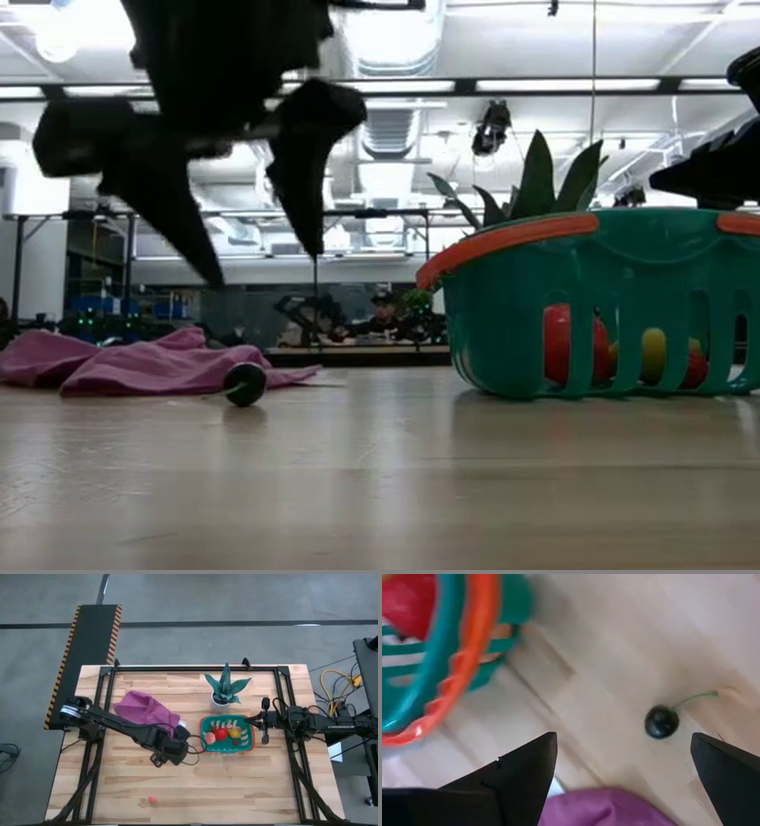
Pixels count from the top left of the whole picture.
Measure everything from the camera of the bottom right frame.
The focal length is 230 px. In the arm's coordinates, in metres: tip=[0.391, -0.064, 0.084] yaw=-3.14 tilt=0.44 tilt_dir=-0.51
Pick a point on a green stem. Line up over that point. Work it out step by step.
Green stem: at (696, 698)
Going straight down, the gripper lands at: (654, 714)
Error right in the image ≈ 0.030 m
Error up in the image ≈ 0.012 m
Image right, in the arm's axes = (cos(yaw), sin(yaw)) = (cos(-3.14), sin(-3.14)) = (-1.000, -0.002)
Image up, in the arm's axes = (-sin(yaw), cos(yaw)) = (0.002, -1.000)
Move = error right × image right + error up × image up = 0.030 × (-1.000, -0.002) + 0.012 × (0.002, -1.000) = (-0.030, -0.012) m
New position = tip + move = (0.391, -0.064) + (-0.030, -0.012) = (0.361, -0.076) m
Length of the move = √((-0.030)² + (-0.012)²) = 0.032 m
Lined up to begin with (within 0.02 m)? 0.032 ≥ 0.02, so no
